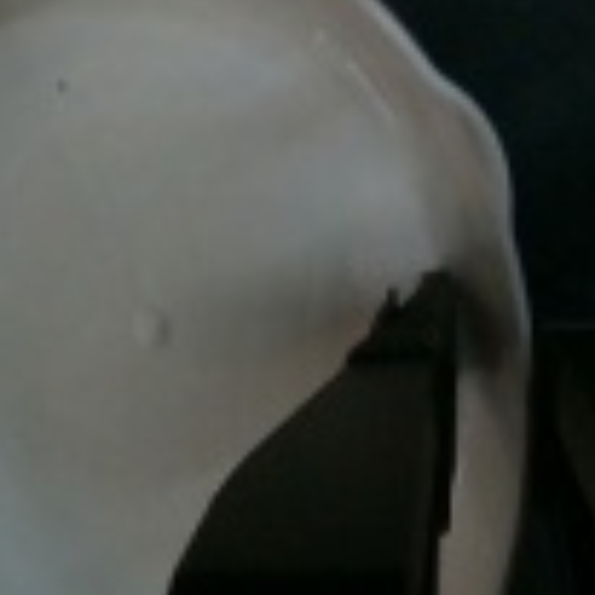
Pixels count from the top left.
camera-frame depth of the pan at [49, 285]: 14.6 cm
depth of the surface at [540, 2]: 13.3 cm
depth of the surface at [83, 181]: 14.0 cm
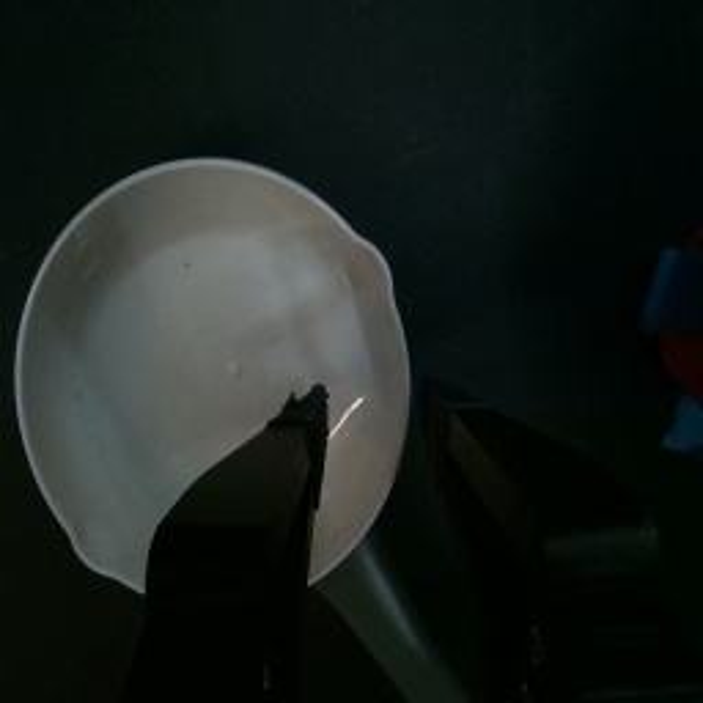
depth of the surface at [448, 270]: 16.0 cm
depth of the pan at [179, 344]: 15.3 cm
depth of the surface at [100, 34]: 13.7 cm
